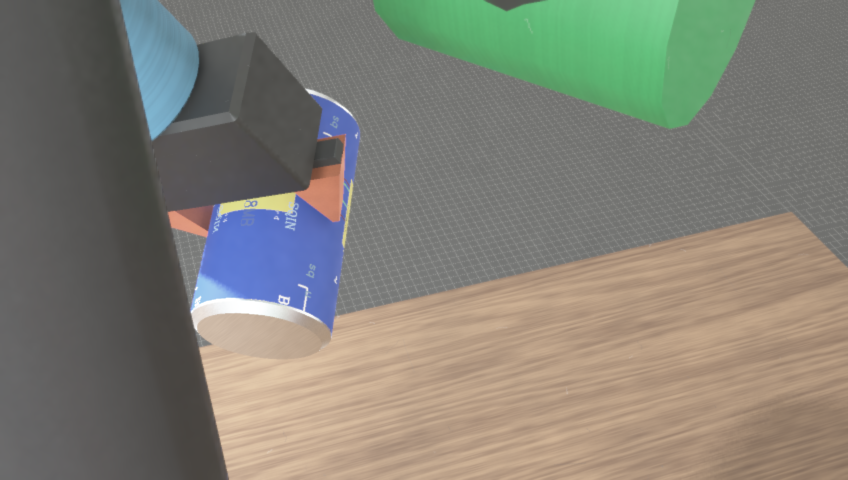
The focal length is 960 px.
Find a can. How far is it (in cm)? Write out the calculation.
Position in the image: (276, 264)
Opposite edges: (212, 213), (345, 232)
Apparent size = √((345 - 212)² + (232 - 213)²) = 134 px
Real size ≈ 6.4 cm
Depth = focal length · real size / apparent size = 960 · 6.4 / 134 = 45.9 cm
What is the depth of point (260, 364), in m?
0.635
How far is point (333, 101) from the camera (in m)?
0.475
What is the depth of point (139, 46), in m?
0.342
